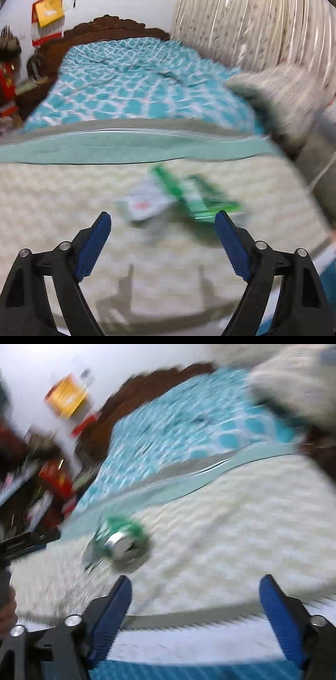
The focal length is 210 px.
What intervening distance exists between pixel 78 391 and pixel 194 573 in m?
2.377

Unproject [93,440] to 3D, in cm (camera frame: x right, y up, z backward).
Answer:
(-82.6, 78.4, -213.4)

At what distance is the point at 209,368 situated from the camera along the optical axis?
1.884 m

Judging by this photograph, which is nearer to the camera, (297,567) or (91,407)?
(297,567)

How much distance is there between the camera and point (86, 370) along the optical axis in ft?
5.918

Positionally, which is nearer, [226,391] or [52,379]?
[226,391]

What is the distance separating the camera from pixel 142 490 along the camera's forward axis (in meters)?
0.547

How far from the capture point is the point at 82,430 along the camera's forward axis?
2.090 meters

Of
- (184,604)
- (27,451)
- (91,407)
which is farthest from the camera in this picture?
(91,407)

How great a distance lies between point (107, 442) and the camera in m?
2.149

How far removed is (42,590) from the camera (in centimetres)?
44.4

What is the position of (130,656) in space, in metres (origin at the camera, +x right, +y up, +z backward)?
(-0.049, -0.160, -0.195)

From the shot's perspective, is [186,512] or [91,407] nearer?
[186,512]

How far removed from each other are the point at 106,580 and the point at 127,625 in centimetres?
11.9

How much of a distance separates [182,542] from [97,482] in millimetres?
815

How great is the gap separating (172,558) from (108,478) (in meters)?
0.789

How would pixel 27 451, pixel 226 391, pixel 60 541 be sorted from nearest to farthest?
pixel 60 541
pixel 226 391
pixel 27 451

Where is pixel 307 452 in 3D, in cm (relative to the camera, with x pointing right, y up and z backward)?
(32.4, 14.9, -40.6)

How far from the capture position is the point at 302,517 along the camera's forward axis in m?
0.225

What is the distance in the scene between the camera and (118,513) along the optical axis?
552 millimetres

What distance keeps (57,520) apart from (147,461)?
1555 mm

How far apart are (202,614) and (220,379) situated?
2014mm

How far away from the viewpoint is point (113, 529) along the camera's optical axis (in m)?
0.357
